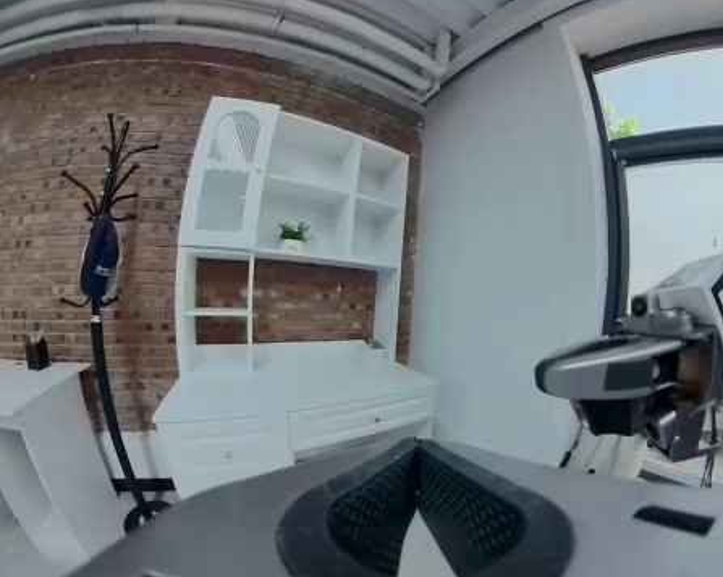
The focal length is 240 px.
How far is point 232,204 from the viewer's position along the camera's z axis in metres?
0.96

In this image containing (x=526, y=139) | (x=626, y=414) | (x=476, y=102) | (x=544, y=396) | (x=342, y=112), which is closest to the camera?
(x=626, y=414)

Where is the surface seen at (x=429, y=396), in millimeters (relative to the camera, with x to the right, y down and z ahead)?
(276, 457, 935)

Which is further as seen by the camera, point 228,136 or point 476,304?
point 476,304

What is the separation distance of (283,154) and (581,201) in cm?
142.2

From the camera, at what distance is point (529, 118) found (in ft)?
2.96

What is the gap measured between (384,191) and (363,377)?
3.552 feet

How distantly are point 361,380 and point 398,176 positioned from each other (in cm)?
110.2

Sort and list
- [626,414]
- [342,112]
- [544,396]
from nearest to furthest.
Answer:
1. [626,414]
2. [544,396]
3. [342,112]

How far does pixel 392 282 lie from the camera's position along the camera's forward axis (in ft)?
4.38

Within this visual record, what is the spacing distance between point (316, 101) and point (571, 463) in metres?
2.35

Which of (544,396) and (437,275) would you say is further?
(437,275)

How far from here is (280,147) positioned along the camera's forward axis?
1262mm

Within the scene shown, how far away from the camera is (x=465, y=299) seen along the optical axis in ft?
4.01

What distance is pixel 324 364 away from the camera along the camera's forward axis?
1.15 m

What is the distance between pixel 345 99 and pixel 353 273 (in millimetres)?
1184

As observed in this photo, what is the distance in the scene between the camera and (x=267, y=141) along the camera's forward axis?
0.99 metres

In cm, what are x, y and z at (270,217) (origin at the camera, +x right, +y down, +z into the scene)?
(-46.5, -36.4, 124.8)

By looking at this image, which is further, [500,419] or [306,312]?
[306,312]

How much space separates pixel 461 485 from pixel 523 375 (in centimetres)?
107.7

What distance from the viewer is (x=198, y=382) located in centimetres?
83.7

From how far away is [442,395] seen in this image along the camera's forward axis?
51.58 inches

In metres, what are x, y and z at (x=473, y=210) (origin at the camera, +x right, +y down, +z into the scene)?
(0.586, -0.436, 1.216)
